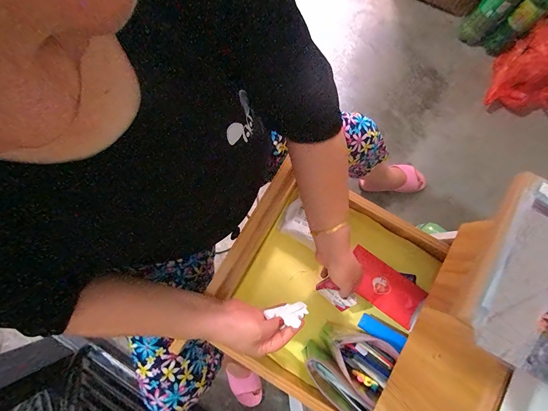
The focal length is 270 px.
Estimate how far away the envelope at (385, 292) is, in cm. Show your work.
Opposite edges: (353, 251), (422, 302)
Physical size ~ 17.1 cm
Size in pixels = sqrt((422 - 353)**2 + (302 - 251)**2) = 86 px
Distance from the camera = focal length * physical size / size in pixels = 270 * 17.1 / 86 = 53.7 cm
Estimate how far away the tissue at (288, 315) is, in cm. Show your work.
Opposite edges: (265, 318), (308, 311)
Physical size ~ 6.9 cm
Size in pixels = sqrt((308 - 265)**2 + (318 - 311)**2) = 44 px
Distance from the camera = focal length * physical size / size in pixels = 270 * 6.9 / 44 = 42.3 cm
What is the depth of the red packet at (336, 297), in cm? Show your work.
Opposite edges: (321, 280), (352, 306)
Physical size ~ 7.5 cm
Size in pixels = sqrt((352 - 321)**2 + (306 - 280)**2) = 40 px
Distance from the camera = focal length * physical size / size in pixels = 270 * 7.5 / 40 = 50.6 cm
